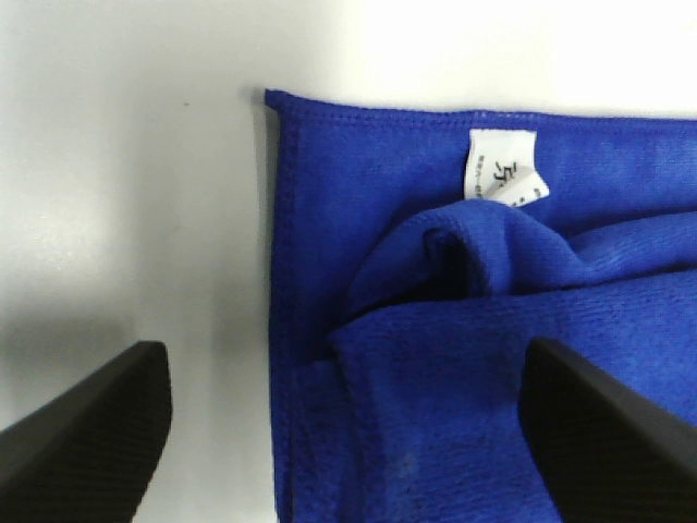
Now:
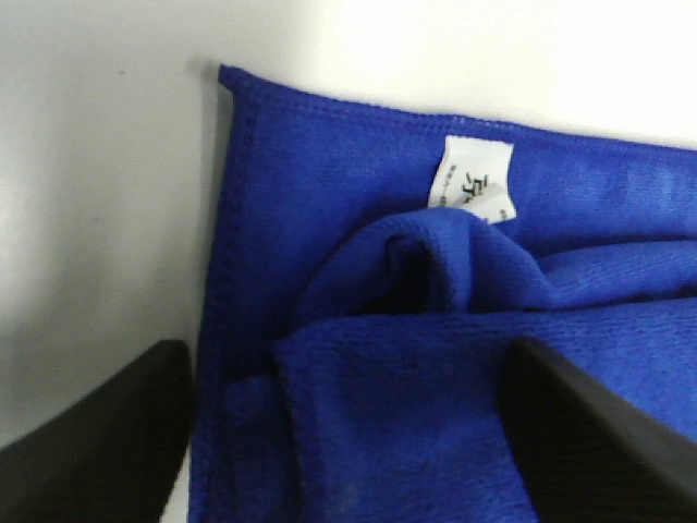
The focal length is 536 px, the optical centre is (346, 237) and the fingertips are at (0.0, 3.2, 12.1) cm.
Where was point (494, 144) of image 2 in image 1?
[518, 133]
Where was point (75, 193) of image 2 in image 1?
[155, 208]
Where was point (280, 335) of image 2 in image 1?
[336, 319]
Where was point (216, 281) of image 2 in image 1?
[278, 273]
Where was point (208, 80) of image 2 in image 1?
[257, 103]
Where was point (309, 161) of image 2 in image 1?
[348, 164]
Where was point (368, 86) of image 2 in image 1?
[393, 93]
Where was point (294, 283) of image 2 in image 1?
[344, 270]
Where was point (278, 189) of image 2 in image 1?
[323, 190]
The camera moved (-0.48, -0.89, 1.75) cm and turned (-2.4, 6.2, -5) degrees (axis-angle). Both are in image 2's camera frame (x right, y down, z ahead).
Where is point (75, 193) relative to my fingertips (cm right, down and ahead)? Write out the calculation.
Match in image 1: (155, 208)
Lens distortion: small
With the camera's turn undone = (155, 208) rotated by (2.4, -6.2, 5) degrees = (90, 164)
Shift in y = 164 - 193 = -29 px
Pixels from centre = 164 - 237 = -73 px
Depth = (focal length * move down - pixels from centre * move ahead) / shift = (536 * (-0.89) - (-73) * 1.75) / (-29) = (-477.04 - (-127.75)) / (-29) = -349.29 / (-29) = 12.0 cm
Right of the camera = (x - centre x) * depth / focal length = (75 - 346) * 12.0 / 536 = -6.1 cm
Down from the camera = (y - centre y) * depth / focal length = (193 - 237) * 12.0 / 536 = -1.0 cm
Offset = (right, down, depth) - fingertips = (-6.1, -1.0, 12.0) - (0.0, 3.2, 12.1) = (-6.1, -4.2, -0.1) cm
Would closing now pinch that exact spot? no
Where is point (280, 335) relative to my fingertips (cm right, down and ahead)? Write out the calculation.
Match in image 1: (336, 319)
Lens distortion: small
With the camera's turn undone = (336, 319) rotated by (2.4, -6.2, 5) degrees = (272, 293)
Shift in y = 293 - 335 = -42 px
Pixels from centre = 293 - 237 = 56 px
Depth = (focal length * move down - pixels from centre * move ahead) / shift = (536 * (-0.89) - 56 * 1.75) / (-42) = (-477.04 - 98) / (-42) = -575.04 / (-42) = 13.7 cm
Right of the camera = (x - centre x) * depth / focal length = (280 - 346) * 13.7 / 536 = -1.7 cm
Down from the camera = (y - centre y) * depth / focal length = (335 - 237) * 13.7 / 536 = 2.5 cm
Offset = (right, down, depth) - fingertips = (-1.7, 2.5, 13.7) - (0.0, 3.2, 12.1) = (-1.7, -0.7, 1.6) cm
Would closing now pinch that exact spot? no
